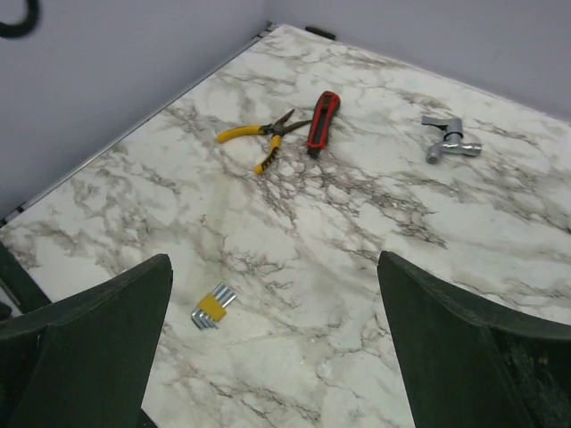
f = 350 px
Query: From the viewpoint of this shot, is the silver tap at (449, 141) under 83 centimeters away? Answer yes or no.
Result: Yes
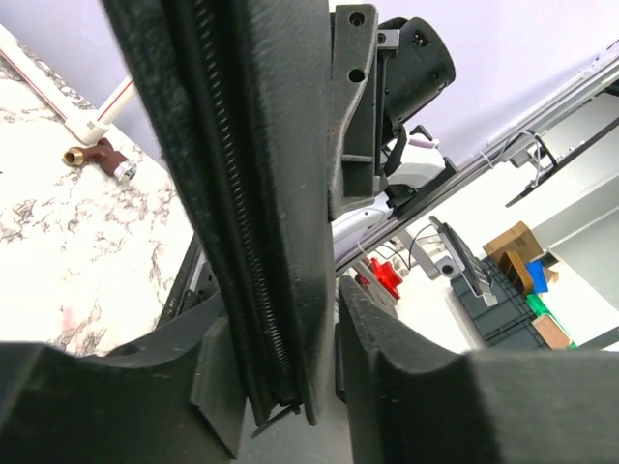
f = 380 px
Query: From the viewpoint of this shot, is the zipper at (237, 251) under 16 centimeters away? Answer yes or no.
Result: Yes
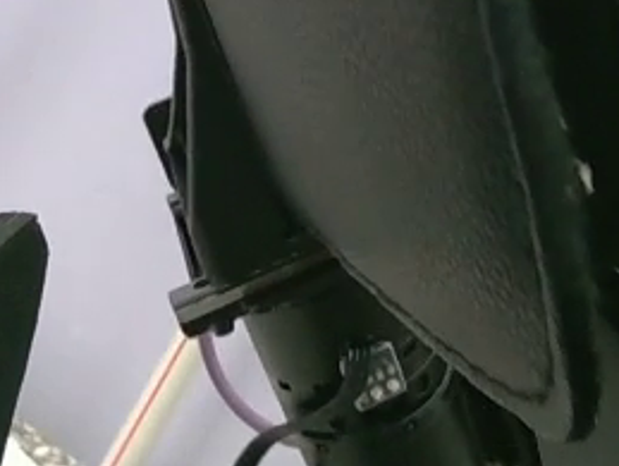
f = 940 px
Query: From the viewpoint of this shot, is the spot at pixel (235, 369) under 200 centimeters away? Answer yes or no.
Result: Yes
